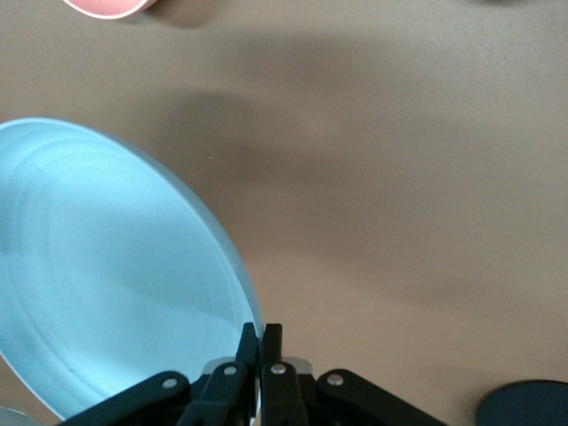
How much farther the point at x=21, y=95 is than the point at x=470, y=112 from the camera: 11 cm.
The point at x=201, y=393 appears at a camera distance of 11 cm.
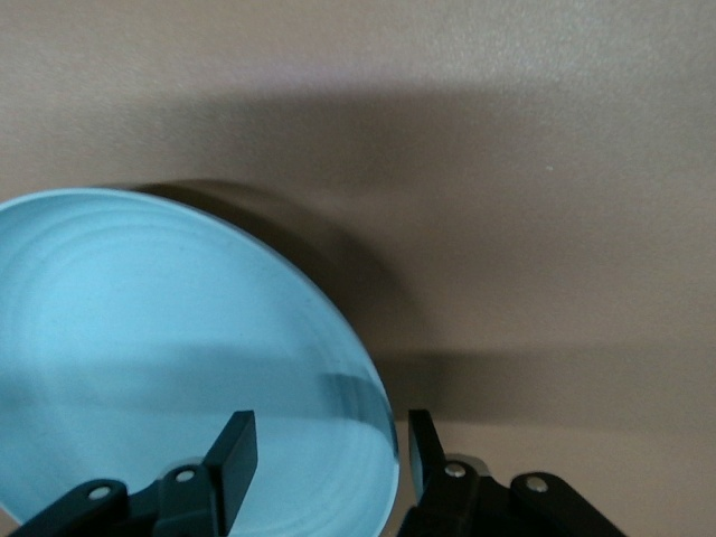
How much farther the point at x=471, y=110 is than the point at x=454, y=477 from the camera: 3 cm.
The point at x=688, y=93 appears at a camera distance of 12 cm.
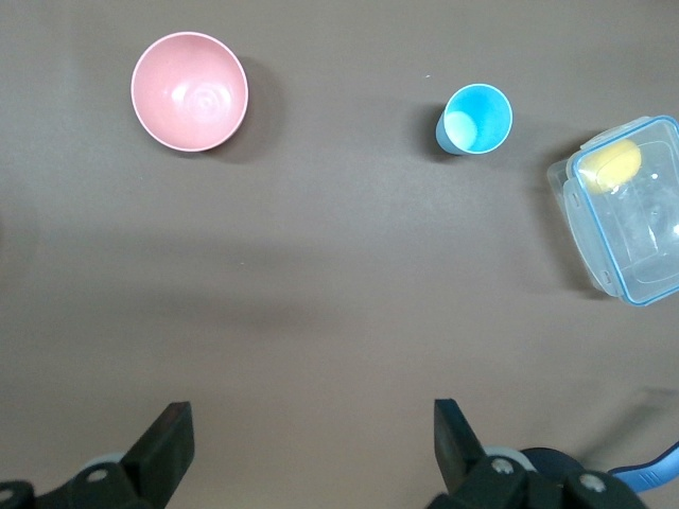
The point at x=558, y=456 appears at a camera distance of 58 cm.
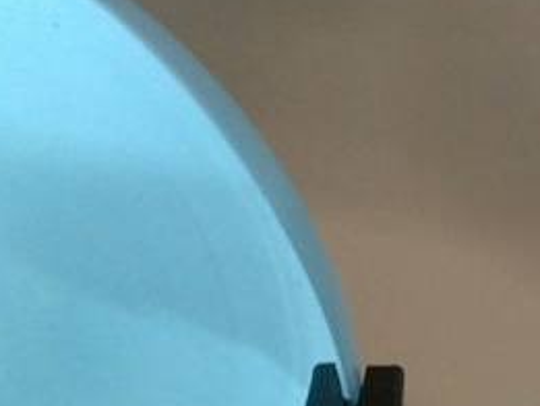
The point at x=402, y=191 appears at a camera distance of 44 cm.
